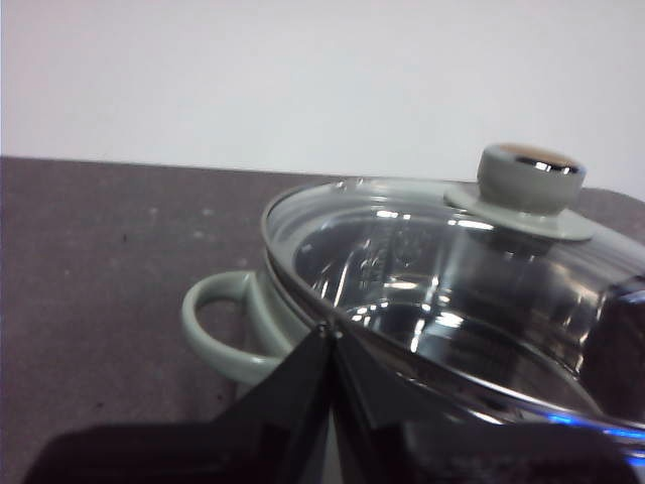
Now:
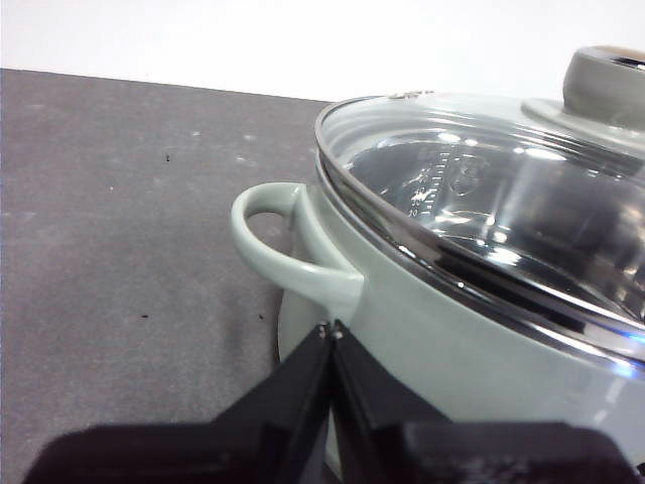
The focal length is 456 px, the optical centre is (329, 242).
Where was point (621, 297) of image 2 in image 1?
[557, 352]
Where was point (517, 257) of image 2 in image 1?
[460, 320]
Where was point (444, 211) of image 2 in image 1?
[392, 278]
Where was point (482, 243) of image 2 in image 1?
[428, 308]
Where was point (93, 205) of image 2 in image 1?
[47, 291]
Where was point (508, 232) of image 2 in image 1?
[451, 295]
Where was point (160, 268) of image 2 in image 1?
[116, 353]
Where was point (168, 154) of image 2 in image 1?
[126, 234]
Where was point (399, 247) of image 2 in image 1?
hidden
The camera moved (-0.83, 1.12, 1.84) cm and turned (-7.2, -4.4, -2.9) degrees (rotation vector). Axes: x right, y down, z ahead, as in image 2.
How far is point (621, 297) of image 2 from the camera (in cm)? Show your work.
Same point in image 1: (557, 352)
Lens distortion: small
With the camera's turn undone = (557, 352) rotated by (7.2, 4.4, 2.9) degrees = (592, 309)
Shift in x = 592 − 621 = -29 px
Pixels from centre = 592 − 329 = 263 px
Depth = (focal length × move right − pixels from centre × move ahead) ÷ shift = (456 × (-0.83) − 263 × 1.84) ÷ (-29) = (-378.48 − 483.92) ÷ (-29) = -862.4 ÷ (-29) = 29.7 cm
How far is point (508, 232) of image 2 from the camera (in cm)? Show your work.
Same point in image 1: (451, 295)
Lens distortion: small
With the camera's turn undone = (451, 295) rotated by (7.2, 4.4, 2.9) degrees = (487, 245)
Shift in x = 487 − 508 = -21 px
Pixels from centre = 487 − 329 = 158 px
Depth = (focal length × move right − pixels from centre × move ahead) ÷ shift = (456 × (-0.83) − 158 × 1.84) ÷ (-21) = (-378.48 − 290.72) ÷ (-21) = -669.2 ÷ (-21) = 31.9 cm
